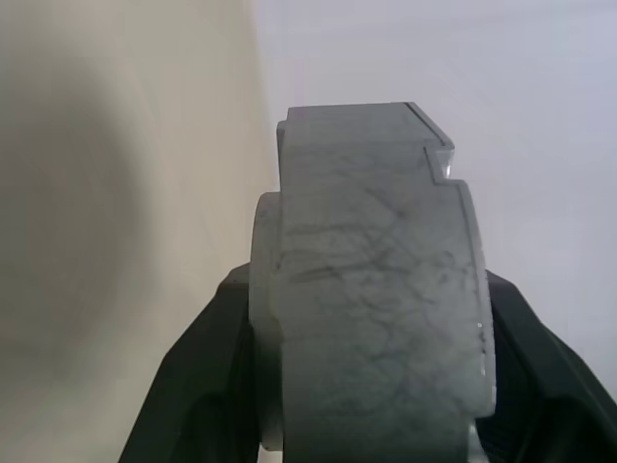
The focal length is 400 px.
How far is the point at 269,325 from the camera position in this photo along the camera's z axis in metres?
0.067

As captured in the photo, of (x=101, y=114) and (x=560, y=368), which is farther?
(x=101, y=114)

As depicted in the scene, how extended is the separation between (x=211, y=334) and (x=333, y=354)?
2.1cm

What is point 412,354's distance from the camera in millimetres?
58

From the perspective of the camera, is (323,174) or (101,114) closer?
(323,174)

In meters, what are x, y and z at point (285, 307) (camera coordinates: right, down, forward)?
(-0.004, 0.012, 0.060)

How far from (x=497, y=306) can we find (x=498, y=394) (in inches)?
0.57

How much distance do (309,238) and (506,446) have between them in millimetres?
46

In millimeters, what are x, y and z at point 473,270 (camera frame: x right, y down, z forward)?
(26, 6, 62)

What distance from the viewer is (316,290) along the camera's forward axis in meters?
0.061

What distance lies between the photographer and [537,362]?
6.0 centimetres

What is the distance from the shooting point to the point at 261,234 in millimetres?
78

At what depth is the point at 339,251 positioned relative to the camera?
0.206 feet

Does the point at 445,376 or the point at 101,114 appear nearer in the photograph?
the point at 445,376

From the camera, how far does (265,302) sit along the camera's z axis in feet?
0.225

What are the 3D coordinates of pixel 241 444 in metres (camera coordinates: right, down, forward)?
(-0.011, 0.035, 0.064)

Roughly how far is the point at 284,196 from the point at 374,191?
0.050 ft

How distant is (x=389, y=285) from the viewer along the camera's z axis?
2.39 inches

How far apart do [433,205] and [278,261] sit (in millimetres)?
27

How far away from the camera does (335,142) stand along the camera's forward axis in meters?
0.076
